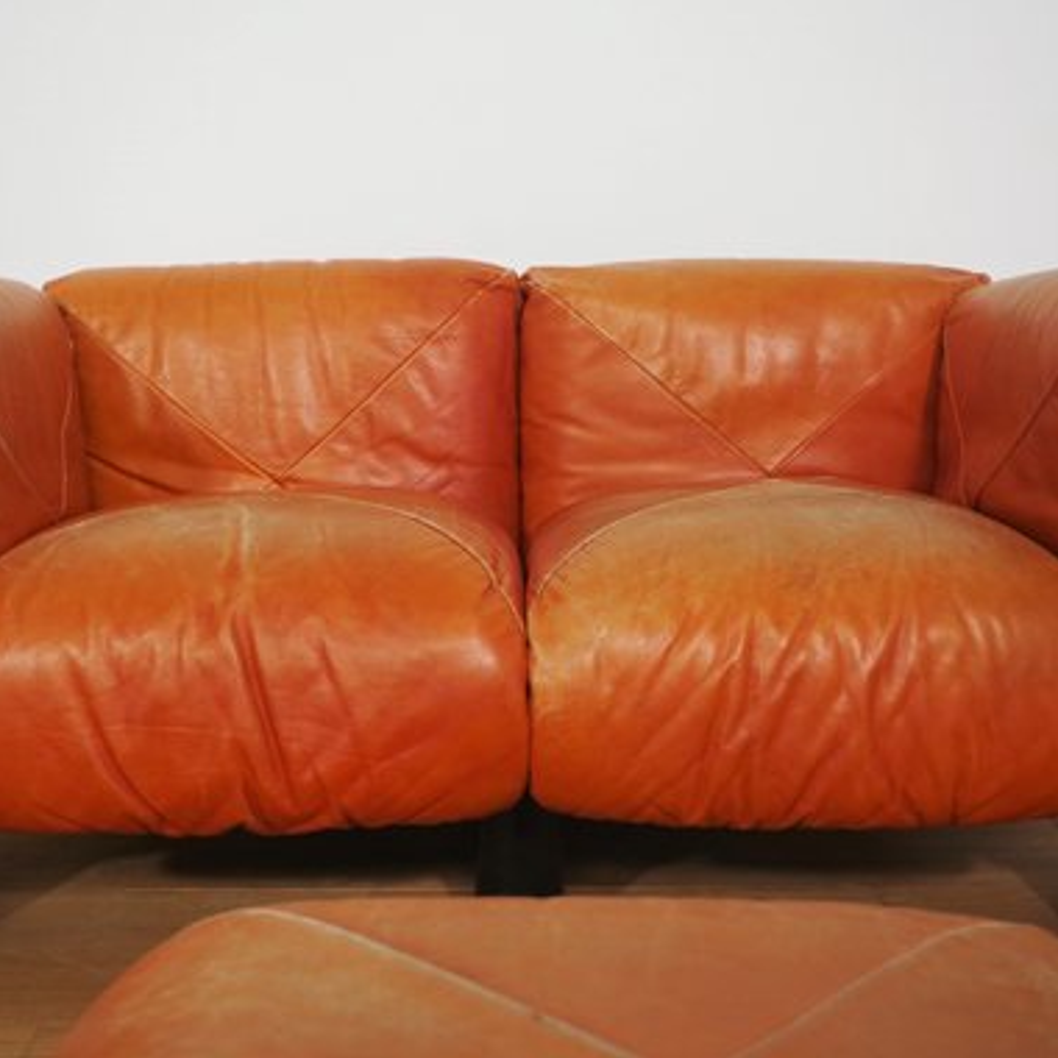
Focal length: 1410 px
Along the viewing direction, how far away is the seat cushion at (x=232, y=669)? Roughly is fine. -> Close to 5 ft.
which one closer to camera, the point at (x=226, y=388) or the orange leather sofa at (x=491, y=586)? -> It's the orange leather sofa at (x=491, y=586).
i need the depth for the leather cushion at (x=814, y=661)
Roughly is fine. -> Looks like 5 ft.
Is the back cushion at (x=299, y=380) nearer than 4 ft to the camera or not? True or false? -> False
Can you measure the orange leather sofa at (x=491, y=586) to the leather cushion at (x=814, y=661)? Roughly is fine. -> Estimated: 1 ft.
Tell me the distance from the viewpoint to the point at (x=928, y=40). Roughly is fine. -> About 8 ft.
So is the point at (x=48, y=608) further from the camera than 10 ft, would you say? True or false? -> False
